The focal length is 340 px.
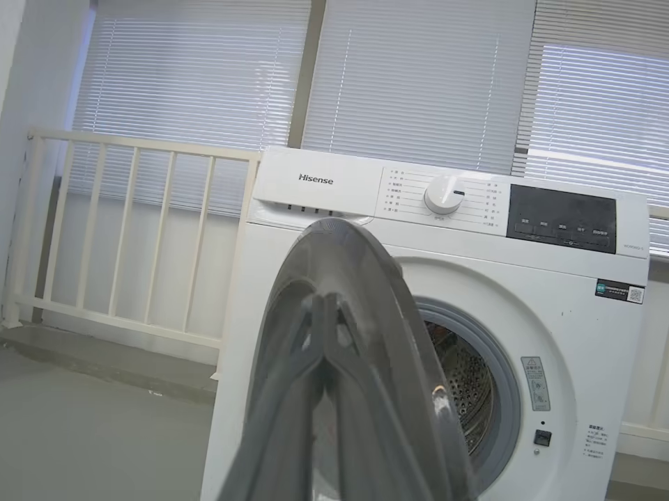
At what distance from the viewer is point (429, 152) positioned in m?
1.240

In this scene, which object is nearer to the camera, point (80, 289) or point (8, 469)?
point (8, 469)

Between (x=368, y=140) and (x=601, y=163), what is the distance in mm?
801

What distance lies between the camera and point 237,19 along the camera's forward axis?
1344 mm

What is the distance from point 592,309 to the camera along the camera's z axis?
0.451 meters

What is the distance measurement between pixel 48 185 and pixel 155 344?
74.9 centimetres

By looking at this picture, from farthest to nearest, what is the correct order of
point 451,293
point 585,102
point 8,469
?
point 585,102 > point 8,469 > point 451,293

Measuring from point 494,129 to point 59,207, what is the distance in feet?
5.427

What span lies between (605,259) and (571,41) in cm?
114.1

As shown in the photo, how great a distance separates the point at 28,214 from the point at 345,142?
123.0cm

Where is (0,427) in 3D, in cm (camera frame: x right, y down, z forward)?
(-92.1, 49.0, 89.0)

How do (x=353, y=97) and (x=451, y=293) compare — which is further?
(x=353, y=97)

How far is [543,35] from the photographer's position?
1173 mm

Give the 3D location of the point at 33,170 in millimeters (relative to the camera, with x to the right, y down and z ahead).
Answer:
(-1145, -306, 1242)

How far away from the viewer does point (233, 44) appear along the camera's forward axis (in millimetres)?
1339

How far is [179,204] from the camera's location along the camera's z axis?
4.086ft

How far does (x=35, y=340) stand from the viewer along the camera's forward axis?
1.247 meters

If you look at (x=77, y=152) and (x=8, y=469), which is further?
(x=77, y=152)

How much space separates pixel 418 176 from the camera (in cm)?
50.8

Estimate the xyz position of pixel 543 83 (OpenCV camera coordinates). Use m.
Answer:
(0.742, -0.594, 1.174)

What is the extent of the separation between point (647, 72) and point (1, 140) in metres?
2.224

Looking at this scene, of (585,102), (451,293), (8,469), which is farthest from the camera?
(585,102)

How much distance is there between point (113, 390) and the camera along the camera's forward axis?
45.80 inches
